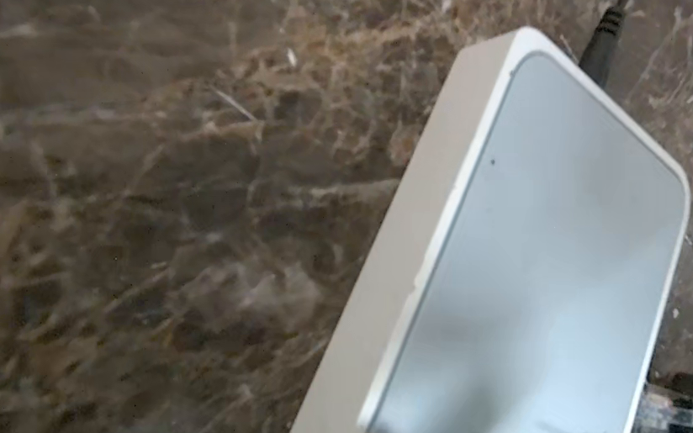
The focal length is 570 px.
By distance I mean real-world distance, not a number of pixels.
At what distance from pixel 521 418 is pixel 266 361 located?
0.050 metres

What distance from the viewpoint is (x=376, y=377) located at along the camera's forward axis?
100 mm

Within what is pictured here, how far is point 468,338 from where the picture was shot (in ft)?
0.343

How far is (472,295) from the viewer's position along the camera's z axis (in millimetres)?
105

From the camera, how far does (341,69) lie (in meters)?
0.117

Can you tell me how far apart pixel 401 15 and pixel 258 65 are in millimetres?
32

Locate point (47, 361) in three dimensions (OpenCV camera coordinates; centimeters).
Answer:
(-4.2, 2.0, 10.3)

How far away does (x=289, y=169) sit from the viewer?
0.115 m

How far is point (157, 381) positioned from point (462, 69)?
78 millimetres

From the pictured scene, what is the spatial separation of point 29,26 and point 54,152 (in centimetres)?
1.8

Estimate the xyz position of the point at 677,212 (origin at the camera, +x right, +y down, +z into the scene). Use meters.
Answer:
(0.083, 0.000, 0.127)

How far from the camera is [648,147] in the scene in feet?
0.399

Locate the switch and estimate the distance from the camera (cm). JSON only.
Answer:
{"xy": [526, 281], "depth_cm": 10.9}

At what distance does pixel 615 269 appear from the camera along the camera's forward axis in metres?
0.118

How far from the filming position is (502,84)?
10.6 centimetres
